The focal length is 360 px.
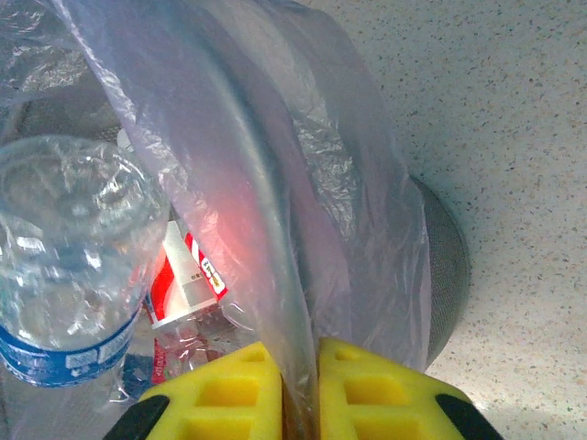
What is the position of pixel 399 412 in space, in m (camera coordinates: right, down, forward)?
(0.017, 0.031, 0.058)

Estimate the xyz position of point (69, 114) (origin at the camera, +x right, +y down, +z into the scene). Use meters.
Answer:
(-0.127, -0.062, 0.200)

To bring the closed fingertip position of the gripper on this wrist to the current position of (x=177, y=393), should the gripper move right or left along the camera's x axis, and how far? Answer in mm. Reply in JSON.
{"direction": "left", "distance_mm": 22}

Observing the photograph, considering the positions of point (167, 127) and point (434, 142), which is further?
point (434, 142)

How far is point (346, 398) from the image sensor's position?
6.3 centimetres

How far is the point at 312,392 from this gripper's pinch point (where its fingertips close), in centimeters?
2.2

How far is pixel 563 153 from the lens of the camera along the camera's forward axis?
0.904 feet

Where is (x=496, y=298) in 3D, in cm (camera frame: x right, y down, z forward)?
(17.0, 6.3, 29.9)

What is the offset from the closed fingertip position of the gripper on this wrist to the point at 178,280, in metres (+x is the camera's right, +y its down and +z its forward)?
(-0.064, -0.004, 0.100)

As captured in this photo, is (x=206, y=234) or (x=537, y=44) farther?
(x=537, y=44)

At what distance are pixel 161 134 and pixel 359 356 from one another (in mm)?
64

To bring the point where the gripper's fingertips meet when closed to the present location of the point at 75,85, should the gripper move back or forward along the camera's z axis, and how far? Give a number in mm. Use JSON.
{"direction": "forward", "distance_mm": 92}

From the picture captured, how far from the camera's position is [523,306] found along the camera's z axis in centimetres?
28.8

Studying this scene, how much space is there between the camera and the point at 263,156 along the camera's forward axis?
77 millimetres

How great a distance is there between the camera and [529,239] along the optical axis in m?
0.287

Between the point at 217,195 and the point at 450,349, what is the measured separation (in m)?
0.312

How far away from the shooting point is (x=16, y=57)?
166mm

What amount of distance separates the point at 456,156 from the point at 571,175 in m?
0.087

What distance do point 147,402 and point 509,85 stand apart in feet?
1.142

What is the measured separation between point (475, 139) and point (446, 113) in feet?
0.123

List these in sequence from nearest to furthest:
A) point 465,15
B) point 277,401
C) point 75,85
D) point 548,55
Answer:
1. point 277,401
2. point 75,85
3. point 548,55
4. point 465,15

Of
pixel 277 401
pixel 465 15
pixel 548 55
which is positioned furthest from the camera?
pixel 465 15

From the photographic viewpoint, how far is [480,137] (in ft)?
1.022

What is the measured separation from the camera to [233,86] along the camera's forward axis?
3.11 inches

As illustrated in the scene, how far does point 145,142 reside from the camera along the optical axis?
0.076 m

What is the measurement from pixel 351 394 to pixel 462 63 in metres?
0.340
